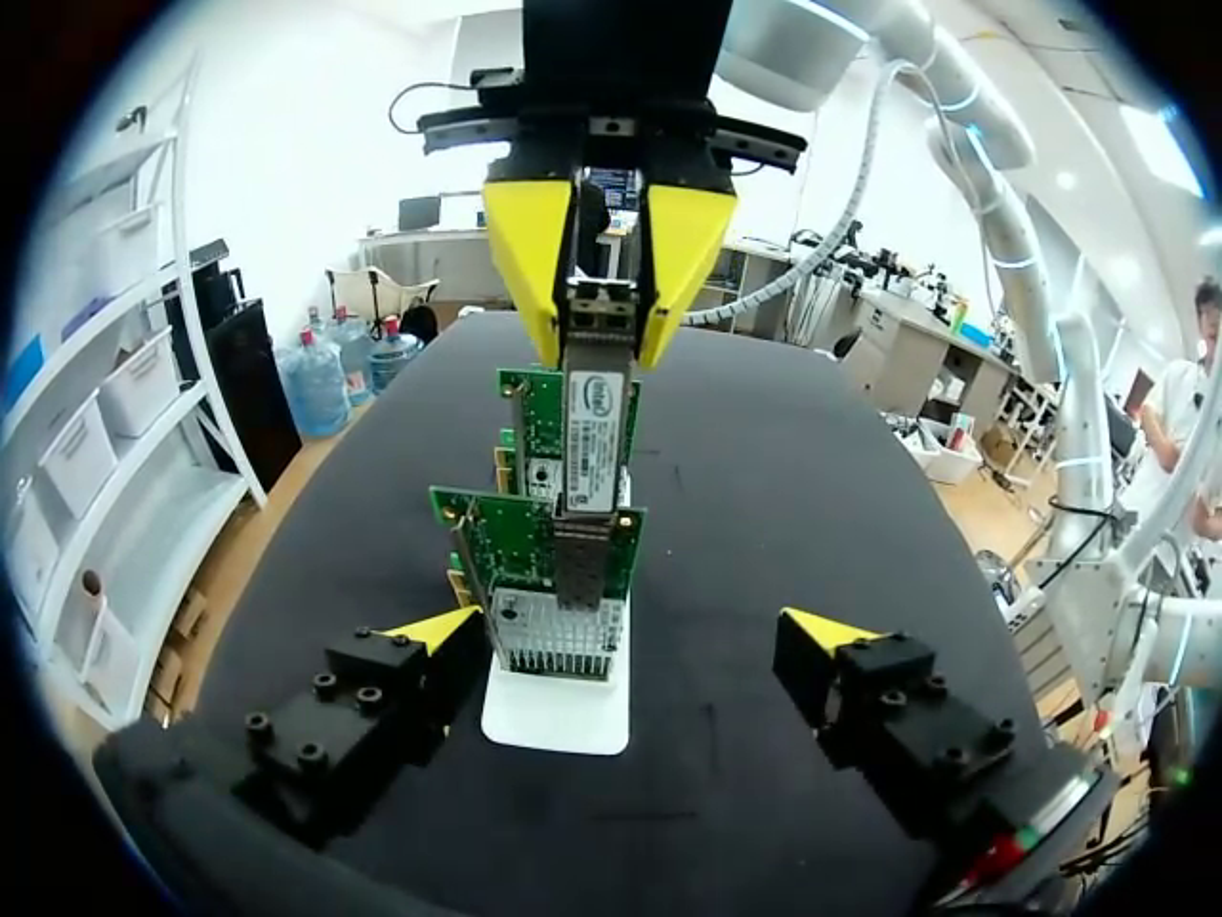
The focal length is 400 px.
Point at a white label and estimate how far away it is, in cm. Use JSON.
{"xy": [596, 392], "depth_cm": 8.2}
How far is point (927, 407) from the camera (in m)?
1.828
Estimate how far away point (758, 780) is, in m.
0.166
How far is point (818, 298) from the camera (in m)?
2.110
